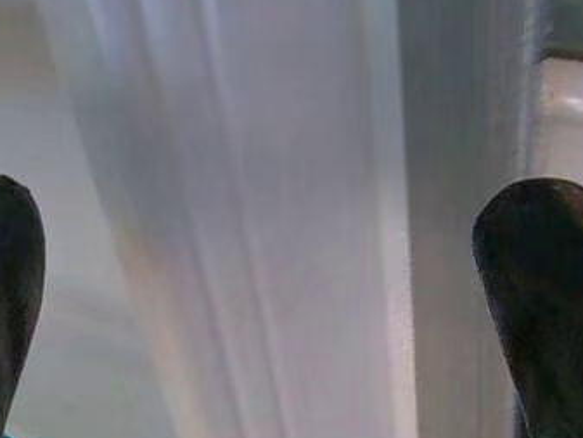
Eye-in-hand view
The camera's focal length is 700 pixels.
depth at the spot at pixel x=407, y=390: 8.1 in
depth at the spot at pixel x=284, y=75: 5.1 in
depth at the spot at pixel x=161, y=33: 4.3 in
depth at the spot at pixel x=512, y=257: 3.6 in
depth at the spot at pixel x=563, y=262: 3.3 in
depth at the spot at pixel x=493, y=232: 3.9 in
